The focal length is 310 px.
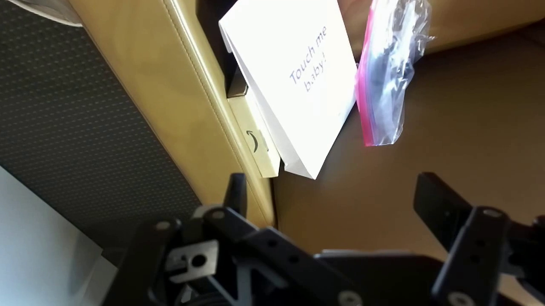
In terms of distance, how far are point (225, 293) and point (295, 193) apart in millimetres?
442

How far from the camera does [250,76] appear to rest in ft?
1.243

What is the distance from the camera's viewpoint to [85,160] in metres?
1.384

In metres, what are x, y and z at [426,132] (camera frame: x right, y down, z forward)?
(0.260, -0.037, 0.534)

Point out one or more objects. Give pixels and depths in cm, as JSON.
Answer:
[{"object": "white paper bag", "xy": [300, 85], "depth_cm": 45.4}]

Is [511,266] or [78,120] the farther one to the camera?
[78,120]

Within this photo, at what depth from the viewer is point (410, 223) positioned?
0.477 meters

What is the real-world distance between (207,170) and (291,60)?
192mm

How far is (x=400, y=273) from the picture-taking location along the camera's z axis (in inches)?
3.49

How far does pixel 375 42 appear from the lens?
0.495 metres

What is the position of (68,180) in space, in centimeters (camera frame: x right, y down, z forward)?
(-96.3, 12.4, 146.2)

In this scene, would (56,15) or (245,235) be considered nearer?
(245,235)

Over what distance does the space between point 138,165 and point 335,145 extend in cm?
111.5

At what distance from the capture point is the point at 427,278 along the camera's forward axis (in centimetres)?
8.7

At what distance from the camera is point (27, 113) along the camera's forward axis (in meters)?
1.208

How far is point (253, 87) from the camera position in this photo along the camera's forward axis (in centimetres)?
39.2

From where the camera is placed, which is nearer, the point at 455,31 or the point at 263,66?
the point at 263,66

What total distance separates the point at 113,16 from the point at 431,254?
0.498m
